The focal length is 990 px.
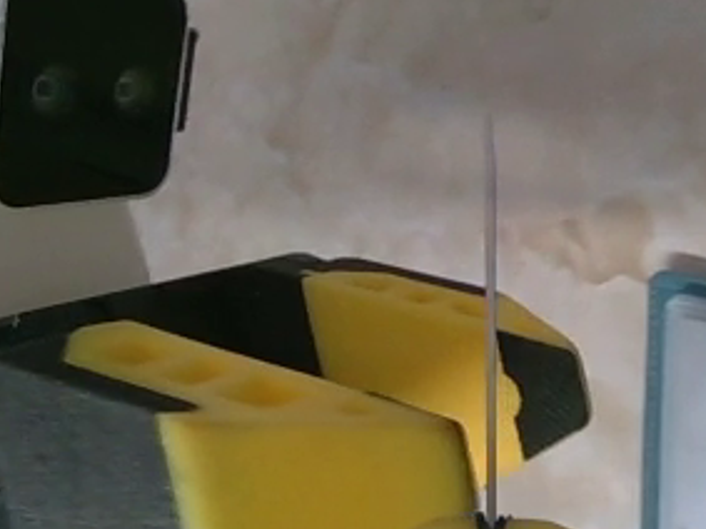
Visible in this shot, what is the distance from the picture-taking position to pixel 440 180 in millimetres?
363

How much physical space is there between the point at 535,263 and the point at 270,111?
0.20 m

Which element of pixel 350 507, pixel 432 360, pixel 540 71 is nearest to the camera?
pixel 350 507

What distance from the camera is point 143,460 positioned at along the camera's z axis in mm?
128

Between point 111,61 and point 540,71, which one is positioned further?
point 540,71

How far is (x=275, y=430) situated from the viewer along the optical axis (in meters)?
0.12

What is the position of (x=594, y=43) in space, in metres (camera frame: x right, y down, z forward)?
(0.073, -0.067, 0.286)

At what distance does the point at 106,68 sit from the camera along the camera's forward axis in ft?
0.61

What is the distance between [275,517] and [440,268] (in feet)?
0.81

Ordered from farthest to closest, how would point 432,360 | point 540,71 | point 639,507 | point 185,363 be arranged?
point 540,71, point 639,507, point 432,360, point 185,363

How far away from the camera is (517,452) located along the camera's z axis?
0.18 m

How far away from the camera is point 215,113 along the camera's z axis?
0.54 m

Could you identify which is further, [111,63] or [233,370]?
[111,63]

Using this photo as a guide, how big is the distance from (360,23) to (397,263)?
0.327ft

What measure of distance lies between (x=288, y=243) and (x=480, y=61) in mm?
171

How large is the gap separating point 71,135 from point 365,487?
9.5 cm

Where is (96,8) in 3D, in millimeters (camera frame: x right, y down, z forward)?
(-46, -46, 182)

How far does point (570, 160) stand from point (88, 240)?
0.15 metres

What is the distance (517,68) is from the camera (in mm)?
319

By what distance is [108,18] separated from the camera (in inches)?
7.27

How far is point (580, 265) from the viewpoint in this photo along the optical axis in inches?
11.87

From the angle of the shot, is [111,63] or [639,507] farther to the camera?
[639,507]

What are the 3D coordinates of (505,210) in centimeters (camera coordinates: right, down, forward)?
(5.2, -1.8, 33.1)
